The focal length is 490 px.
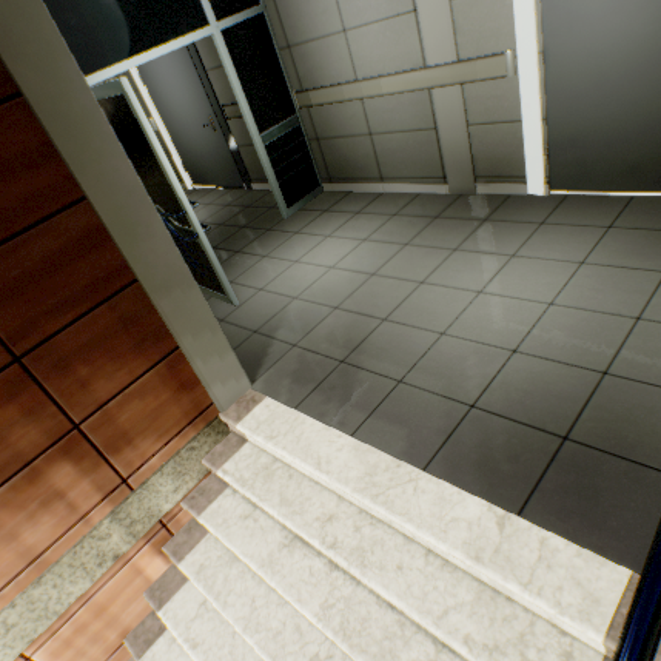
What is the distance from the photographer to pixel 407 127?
4.96m

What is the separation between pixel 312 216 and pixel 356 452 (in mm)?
3640

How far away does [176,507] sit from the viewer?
3.29 metres

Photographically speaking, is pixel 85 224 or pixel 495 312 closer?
pixel 85 224

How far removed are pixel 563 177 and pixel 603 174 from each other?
12.2 inches

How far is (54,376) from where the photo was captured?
2.57 meters

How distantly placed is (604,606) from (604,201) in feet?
10.7

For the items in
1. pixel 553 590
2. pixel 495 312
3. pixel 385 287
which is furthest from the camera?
pixel 385 287

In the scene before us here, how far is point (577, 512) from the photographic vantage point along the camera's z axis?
6.93 ft

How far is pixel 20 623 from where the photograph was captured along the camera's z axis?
266 centimetres

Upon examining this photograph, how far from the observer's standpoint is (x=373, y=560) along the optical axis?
2.39 meters

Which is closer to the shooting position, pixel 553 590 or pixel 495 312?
pixel 553 590

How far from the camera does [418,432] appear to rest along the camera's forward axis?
272 cm

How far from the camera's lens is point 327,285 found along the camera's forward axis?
4.35 metres

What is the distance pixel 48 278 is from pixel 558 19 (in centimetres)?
377

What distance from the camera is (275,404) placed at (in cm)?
328

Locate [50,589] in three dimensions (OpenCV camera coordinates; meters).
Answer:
(-1.61, 1.49, 2.74)

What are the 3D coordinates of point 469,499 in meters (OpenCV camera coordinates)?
(0.65, 0.80, 2.30)

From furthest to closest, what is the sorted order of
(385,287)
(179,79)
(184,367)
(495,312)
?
(179,79), (385,287), (495,312), (184,367)

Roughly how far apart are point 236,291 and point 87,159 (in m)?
2.42

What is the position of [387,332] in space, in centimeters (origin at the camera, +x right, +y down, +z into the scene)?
(40, 1, 354)

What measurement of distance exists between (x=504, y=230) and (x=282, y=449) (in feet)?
8.63
